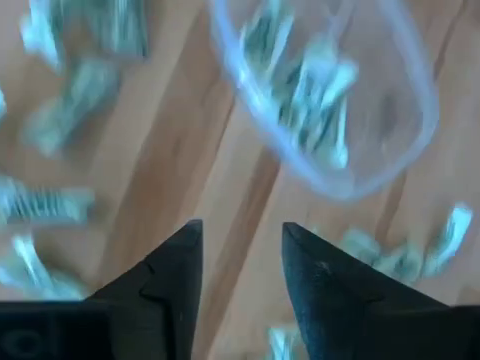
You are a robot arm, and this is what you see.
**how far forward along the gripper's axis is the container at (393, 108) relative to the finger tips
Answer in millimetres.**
About 144 millimetres, forward only.

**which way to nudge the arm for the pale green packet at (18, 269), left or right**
For the pale green packet at (18, 269), it's left.

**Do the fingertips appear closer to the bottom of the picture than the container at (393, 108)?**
Yes.

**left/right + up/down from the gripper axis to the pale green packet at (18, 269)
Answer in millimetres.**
Shift 120 millimetres to the left and 49 millimetres down.

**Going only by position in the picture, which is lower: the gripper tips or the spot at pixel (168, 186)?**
In the picture, the gripper tips appear lower than the spot at pixel (168, 186).

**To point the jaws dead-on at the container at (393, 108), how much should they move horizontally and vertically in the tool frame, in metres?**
To line the gripper up with the container at (393, 108) in its own frame, it should move 0.118 metres to the right and 0.027 metres up.

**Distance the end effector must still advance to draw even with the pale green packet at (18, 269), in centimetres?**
Still 5.3 centimetres.

